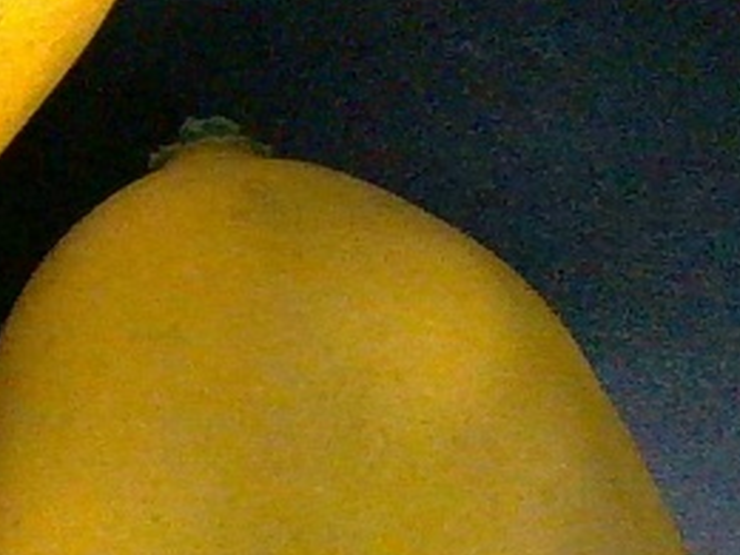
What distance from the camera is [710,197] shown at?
125mm

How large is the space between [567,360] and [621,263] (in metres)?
0.042

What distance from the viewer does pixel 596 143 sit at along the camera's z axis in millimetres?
122

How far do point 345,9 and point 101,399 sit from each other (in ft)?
0.189

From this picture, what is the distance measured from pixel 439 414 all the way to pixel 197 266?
0.018 meters

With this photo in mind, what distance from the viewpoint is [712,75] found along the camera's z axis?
0.125m

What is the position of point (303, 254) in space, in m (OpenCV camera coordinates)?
(-0.005, -0.001, 0.076)

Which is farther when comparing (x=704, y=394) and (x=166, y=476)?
(x=704, y=394)

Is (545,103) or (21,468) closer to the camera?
(21,468)

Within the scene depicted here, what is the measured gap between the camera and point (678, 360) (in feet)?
0.406

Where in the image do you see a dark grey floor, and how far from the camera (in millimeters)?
[664,183], 124 millimeters

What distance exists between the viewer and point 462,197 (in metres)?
0.117

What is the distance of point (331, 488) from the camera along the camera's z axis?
0.220 feet

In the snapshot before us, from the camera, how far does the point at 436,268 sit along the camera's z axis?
0.079 metres

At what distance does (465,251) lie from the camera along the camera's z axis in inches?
3.27

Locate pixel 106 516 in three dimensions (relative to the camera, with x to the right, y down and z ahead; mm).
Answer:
(-16, 14, 67)

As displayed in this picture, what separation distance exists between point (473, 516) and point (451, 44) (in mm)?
61
